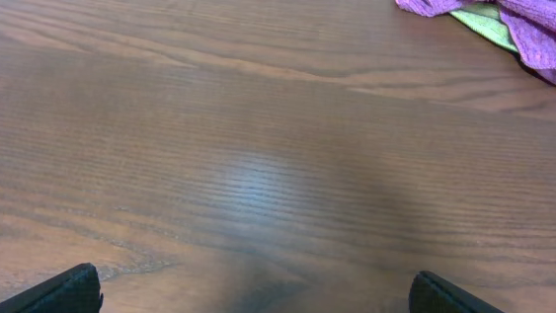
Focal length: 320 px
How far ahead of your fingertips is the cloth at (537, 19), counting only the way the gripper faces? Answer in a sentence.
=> Along the tool axis, the cloth at (537, 19) sits beyond the tool tip by 0.297 meters.
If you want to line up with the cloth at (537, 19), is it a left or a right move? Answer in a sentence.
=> The side of the gripper that the cloth at (537, 19) is on is the right.
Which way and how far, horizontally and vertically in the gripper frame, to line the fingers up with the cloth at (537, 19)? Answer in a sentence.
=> To line the gripper up with the cloth at (537, 19) in its own frame, it should move 0.292 meters right and 0.082 meters up.
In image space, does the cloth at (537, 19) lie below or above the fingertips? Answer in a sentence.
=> The cloth at (537, 19) appears above the fingertips in the picture.
